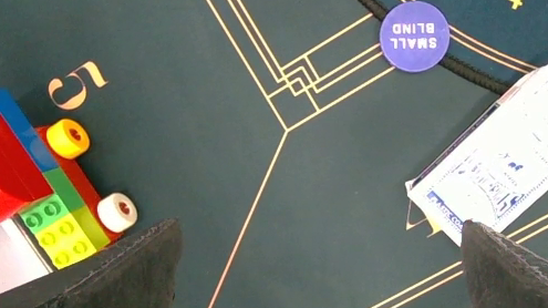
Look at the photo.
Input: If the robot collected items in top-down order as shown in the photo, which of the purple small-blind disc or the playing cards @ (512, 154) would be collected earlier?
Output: the purple small-blind disc
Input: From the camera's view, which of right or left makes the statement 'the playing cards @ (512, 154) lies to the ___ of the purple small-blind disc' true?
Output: right
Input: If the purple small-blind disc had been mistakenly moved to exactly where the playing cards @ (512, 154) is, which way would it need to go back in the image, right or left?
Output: left
